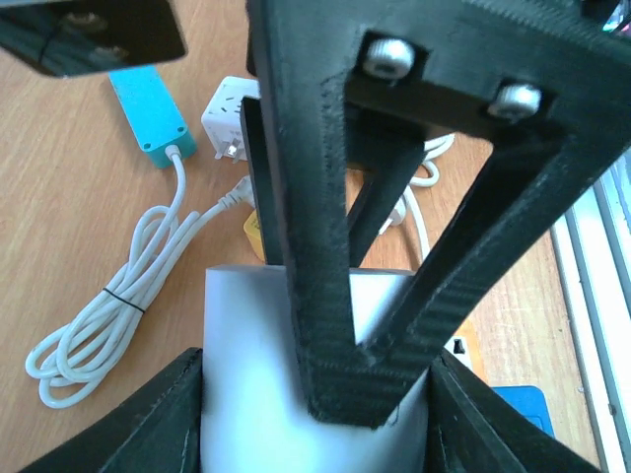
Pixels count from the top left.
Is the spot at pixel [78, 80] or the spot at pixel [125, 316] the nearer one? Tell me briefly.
Going with the spot at pixel [125, 316].
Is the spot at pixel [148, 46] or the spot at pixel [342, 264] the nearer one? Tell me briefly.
Going with the spot at pixel [342, 264].
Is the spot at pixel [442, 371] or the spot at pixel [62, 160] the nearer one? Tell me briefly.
Going with the spot at pixel [442, 371].
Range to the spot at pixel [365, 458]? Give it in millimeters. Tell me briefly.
About 79 millimeters.
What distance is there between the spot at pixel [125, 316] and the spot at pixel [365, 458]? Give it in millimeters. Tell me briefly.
I get 279 millimeters.
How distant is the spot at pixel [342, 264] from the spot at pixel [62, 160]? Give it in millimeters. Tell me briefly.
Around 459 millimeters, point to point.
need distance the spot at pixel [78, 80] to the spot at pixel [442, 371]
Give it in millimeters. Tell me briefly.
Just about 553 millimeters.
